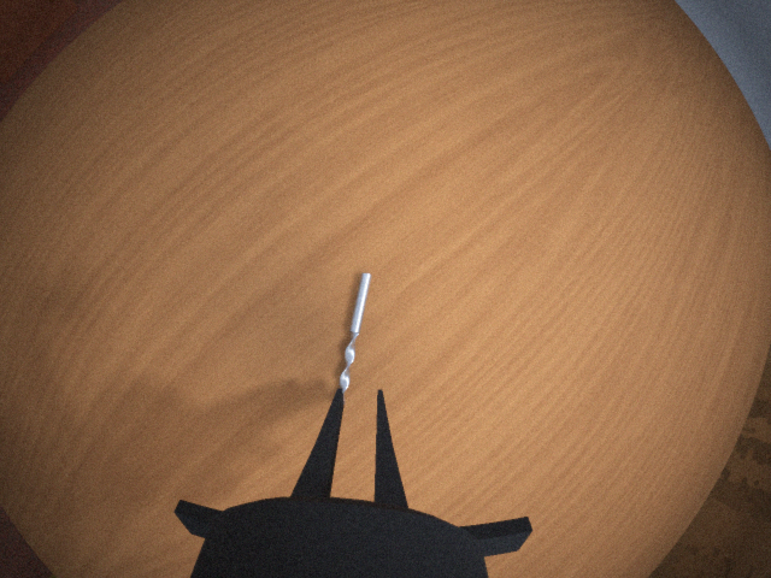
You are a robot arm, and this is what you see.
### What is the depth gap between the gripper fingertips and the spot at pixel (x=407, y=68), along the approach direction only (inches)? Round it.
4 in

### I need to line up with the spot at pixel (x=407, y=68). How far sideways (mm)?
Right by 27 mm

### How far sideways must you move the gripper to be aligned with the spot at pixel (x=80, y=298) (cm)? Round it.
Left by 19 cm

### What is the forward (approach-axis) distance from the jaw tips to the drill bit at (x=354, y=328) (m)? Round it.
0.03 m

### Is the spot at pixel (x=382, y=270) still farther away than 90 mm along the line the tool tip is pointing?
No

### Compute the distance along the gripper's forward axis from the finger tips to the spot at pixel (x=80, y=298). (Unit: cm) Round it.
2 cm

